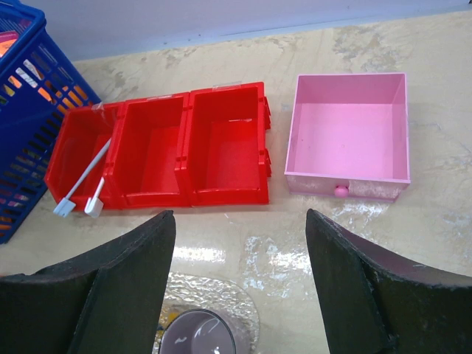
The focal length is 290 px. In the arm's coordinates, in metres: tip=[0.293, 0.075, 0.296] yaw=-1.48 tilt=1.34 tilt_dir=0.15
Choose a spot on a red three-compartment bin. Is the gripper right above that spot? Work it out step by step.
Red three-compartment bin: pixel (187, 149)
Going straight down, the gripper lands at: (291, 283)
Offset right in the picture: about -0.126 m
Offset up in the picture: about 0.178 m
Picture right, in the arm's axes = (cos(yaw), sin(yaw)) = (cos(-1.48), sin(-1.48)) = (0.091, -0.996)
Picture up, in the arm's axes = (-sin(yaw), cos(yaw)) = (0.996, 0.091)
Move = offset right * picture right + offset up * picture up = -0.126 * (0.091, -0.996) + 0.178 * (0.996, 0.091) = (0.166, 0.142) m
Goal = tip + move = (0.293, 0.075) + (0.166, 0.142) = (0.459, 0.217) m
Length of the move = sqrt(0.166^2 + 0.142^2) = 0.218 m
Lined up (within 0.02 m)? 0.218 >= 0.02, so no
